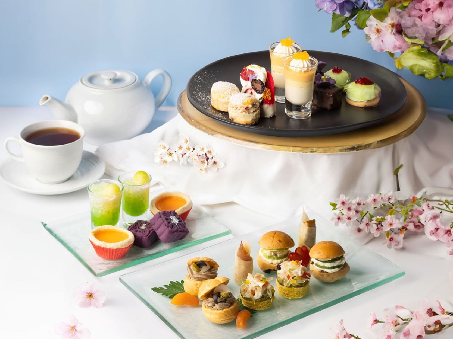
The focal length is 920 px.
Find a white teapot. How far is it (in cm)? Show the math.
Pixel: (110, 104)
Endpoints: (40, 105), (167, 95)
Size in pixels = √((167 − 40)² + (105 − 95)²) = 127 px
Physical size ≈ 20.4 cm
Distance from the camera = focal length × physical size / size in pixels = 920 × 20.4 / 127 = 147.8 cm
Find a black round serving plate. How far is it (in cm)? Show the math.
Pixel: (319, 115)
Endpoints: (187, 90), (404, 101)
Size in pixels = √((404 − 187)² + (101 − 90)²) = 217 px
Physical size ≈ 31.0 cm
Distance from the camera = focal length × physical size / size in pixels = 920 × 31.0 / 217 = 131.4 cm
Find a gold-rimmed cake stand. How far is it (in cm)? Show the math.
Pixel: (317, 143)
Endpoints: (192, 125), (418, 125)
Size in pixels = 418 − 192 = 226 px
Physical size ≈ 30.7 cm
Distance from the camera = focal length × physical size / size in pixels = 920 × 30.7 / 226 = 125.0 cm
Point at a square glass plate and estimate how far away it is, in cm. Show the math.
Pixel: (135, 255)
Endpoints: (58, 240), (230, 232)
Size in pixels = √((230 − 58)² + (240 − 232)²) = 172 px
Physical size ≈ 23.1 cm
Distance from the camera = focal length × physical size / size in pixels = 920 × 23.1 / 172 = 123.6 cm
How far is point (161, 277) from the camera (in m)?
1.156
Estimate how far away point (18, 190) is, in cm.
135.6
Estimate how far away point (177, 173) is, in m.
1.378
